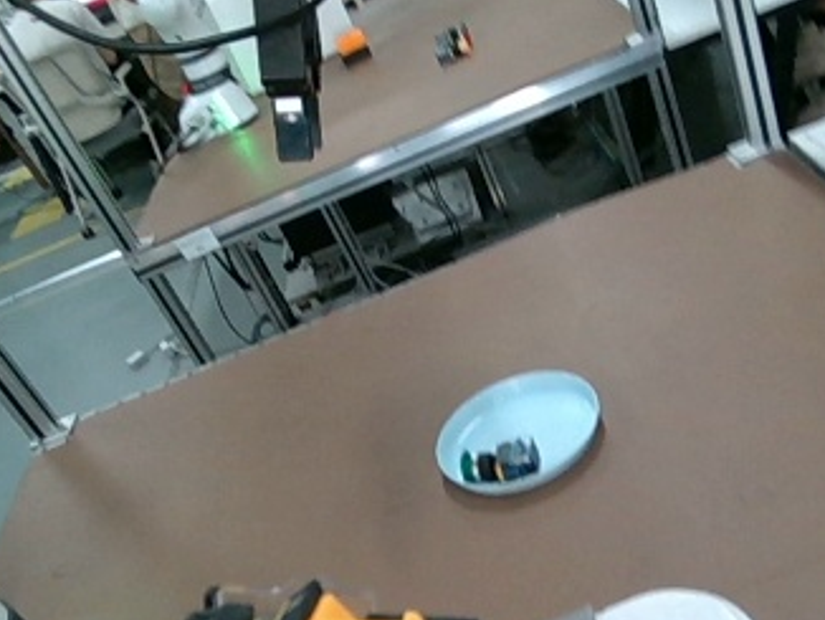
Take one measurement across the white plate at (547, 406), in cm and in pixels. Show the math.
Real size ≈ 18.6 cm
Opposite edges: (442, 472), (596, 396)
Apparent size = √((596 − 442)² + (472 − 396)²) = 172 px
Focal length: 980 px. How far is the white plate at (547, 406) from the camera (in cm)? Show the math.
Distance = focal length × real size ÷ apparent size = 980 × 18.6 ÷ 172 = 106.0 cm
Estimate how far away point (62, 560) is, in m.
1.21
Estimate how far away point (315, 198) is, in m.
2.09
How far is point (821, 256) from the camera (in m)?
1.16
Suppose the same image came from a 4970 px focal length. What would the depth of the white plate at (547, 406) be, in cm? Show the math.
Distance = focal length × real size ÷ apparent size = 4970 × 18.6 ÷ 172 = 537.5 cm
